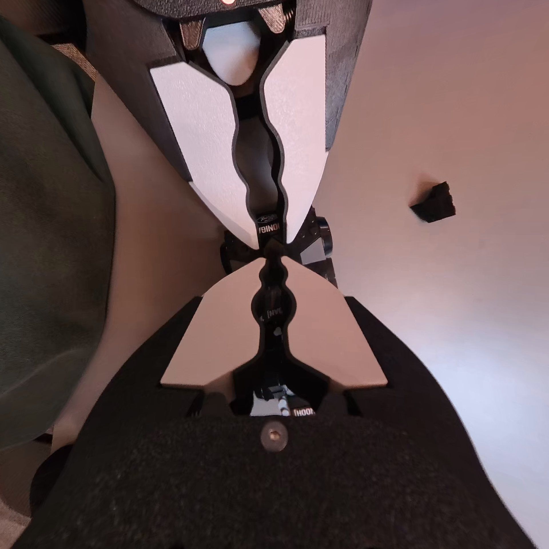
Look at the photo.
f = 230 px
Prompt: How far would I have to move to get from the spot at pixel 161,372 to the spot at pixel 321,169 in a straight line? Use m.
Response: Approximately 0.109 m

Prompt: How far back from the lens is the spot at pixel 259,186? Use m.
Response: Approximately 0.183 m

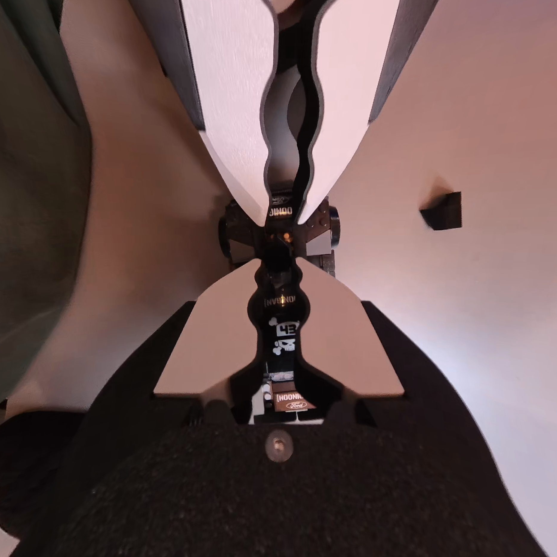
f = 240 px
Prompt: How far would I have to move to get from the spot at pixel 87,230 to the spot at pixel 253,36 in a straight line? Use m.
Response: Approximately 0.177 m

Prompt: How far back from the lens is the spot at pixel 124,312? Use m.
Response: Approximately 0.194 m

